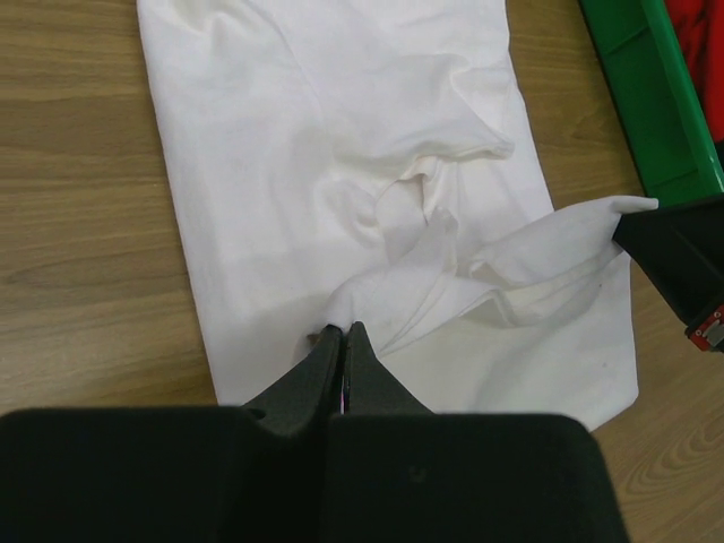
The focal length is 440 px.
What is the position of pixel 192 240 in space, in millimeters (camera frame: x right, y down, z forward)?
(-79, -17, 203)

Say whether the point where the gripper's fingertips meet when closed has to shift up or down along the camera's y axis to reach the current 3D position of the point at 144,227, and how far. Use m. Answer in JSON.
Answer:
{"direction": "up", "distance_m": 0.042}

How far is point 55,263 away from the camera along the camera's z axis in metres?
0.187

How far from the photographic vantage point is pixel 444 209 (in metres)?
0.269

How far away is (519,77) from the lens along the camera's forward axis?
1.138 ft

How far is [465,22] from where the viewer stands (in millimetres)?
329

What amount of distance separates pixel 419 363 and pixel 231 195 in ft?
0.415

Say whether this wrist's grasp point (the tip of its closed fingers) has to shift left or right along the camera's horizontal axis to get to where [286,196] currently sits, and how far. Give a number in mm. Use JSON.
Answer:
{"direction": "left", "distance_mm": 33}

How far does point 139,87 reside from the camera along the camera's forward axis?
0.710ft

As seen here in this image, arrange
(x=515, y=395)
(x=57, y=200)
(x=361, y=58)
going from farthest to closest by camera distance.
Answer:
(x=361, y=58)
(x=515, y=395)
(x=57, y=200)

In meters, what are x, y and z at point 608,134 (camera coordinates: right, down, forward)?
(0.214, -0.126, 0.386)

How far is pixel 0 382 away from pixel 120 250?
6.8 centimetres

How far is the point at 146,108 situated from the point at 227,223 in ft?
0.239

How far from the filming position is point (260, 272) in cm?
21.3

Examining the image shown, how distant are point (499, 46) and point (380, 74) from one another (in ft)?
0.382

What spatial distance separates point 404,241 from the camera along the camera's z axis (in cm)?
26.3

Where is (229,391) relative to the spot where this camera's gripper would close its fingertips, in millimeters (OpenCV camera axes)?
(-56, 34, 52)

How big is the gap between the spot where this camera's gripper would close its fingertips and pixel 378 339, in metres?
0.024

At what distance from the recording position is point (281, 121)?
0.222m

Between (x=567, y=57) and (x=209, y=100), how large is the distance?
320 millimetres

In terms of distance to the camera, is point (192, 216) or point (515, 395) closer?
point (192, 216)

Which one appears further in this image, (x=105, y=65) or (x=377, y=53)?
(x=377, y=53)

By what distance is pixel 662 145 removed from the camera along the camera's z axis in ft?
1.202

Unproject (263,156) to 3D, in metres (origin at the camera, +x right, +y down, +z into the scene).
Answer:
(-0.050, -0.059, 0.217)

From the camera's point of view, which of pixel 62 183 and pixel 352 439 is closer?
pixel 352 439

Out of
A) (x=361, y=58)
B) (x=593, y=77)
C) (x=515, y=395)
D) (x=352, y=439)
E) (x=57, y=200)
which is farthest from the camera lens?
(x=593, y=77)

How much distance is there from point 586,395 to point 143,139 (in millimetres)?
288
